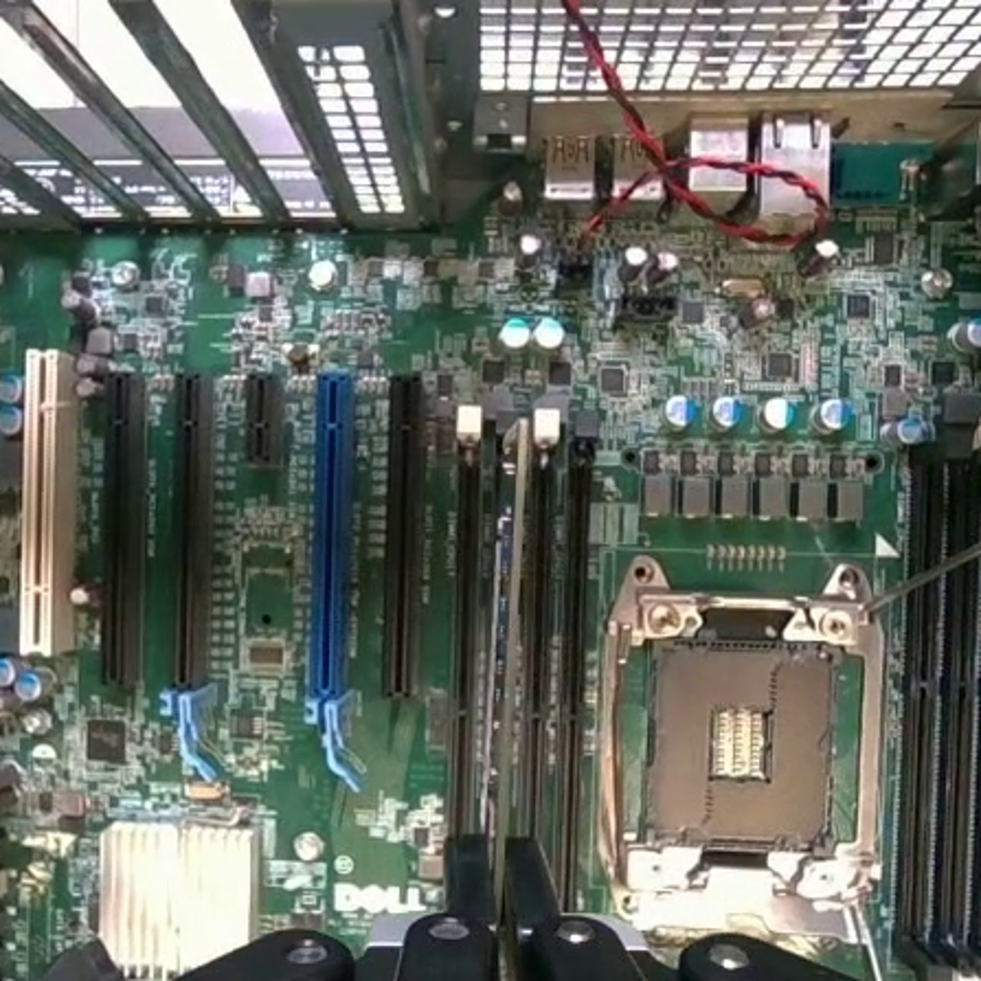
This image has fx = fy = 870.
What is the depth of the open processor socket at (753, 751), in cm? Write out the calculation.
Physical size ≈ 7.7 cm
Edges: (600, 748), (879, 754)
Size in pixels = √((879 - 600)² + (754 - 748)²) = 279 px
Depth = focal length × physical size / size in pixels = 870 × 7.7 / 279 = 24.0 cm
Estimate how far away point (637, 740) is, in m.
0.244
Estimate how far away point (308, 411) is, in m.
0.250
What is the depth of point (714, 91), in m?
0.203
